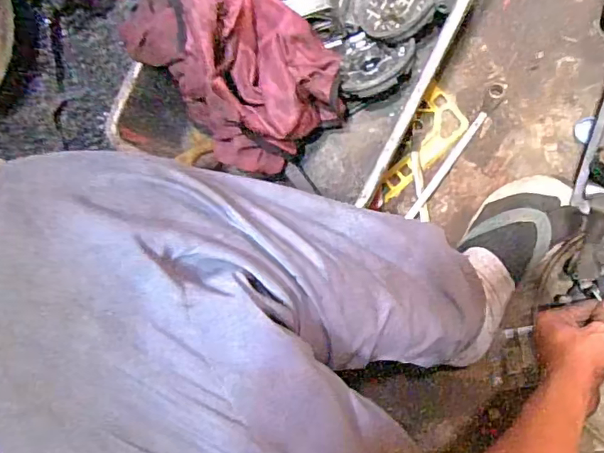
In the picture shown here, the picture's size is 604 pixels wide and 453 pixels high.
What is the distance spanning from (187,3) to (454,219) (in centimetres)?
36.9

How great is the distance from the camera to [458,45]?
2.064ft

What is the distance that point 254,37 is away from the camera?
0.569 meters

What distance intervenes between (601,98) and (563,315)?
11.21 inches

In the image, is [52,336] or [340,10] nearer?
[52,336]

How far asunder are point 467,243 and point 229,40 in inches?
13.09

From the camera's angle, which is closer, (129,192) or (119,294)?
(119,294)

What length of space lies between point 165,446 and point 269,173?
416mm

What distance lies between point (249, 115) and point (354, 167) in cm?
16.6

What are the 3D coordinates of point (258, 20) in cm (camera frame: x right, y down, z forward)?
(-4.0, -21.6, 57.1)

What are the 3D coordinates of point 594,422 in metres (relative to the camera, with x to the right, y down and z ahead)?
(0.353, 0.237, 0.560)

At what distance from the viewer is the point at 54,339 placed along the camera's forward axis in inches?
8.87

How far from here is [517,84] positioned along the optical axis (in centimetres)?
60.4

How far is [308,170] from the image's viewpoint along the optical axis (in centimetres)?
64.6

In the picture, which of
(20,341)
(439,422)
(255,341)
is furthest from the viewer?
(439,422)

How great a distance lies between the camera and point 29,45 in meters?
0.746

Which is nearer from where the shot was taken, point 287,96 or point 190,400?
point 190,400

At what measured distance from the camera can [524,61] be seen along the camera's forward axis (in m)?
0.600

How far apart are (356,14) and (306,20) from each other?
0.089 m

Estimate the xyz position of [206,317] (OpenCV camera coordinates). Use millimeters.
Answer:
(-41, 41, 243)

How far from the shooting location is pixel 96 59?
76.1cm

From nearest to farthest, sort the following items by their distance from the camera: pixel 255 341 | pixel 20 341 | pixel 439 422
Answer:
pixel 20 341
pixel 255 341
pixel 439 422

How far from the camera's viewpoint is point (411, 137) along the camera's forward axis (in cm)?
64.5
